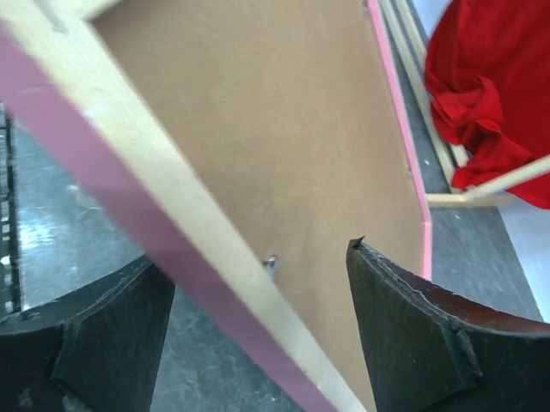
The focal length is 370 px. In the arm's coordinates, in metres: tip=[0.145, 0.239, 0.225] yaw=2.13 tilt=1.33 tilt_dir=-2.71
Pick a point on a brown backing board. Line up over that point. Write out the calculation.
Brown backing board: pixel (258, 76)
Spot straight below the gripper: (150, 314)
Gap right in the picture ≈ -0.005 m, ignoring height (the point only appears right of the landing spot because of the viewpoint)
Gap up in the picture ≈ 0.082 m
Picture right, in the arm's axes = (cos(yaw), sin(yaw)) = (cos(2.13), sin(2.13)) = (-0.531, 0.848)
Picture up, in the arm's axes = (-sin(yaw), cos(yaw)) = (-0.848, -0.531)
Move = gap right × picture right + gap up × picture up = -0.005 × (-0.531, 0.848) + 0.082 × (-0.848, -0.531) = (-0.067, -0.048) m
Target = tip + move = (0.145, 0.239) + (-0.067, -0.048) = (0.078, 0.191) m
Distance to move = √((-0.067)² + (-0.048)²) = 0.082 m
Lined up before moving (within 0.02 m)? 0.082 ≥ 0.02, so no
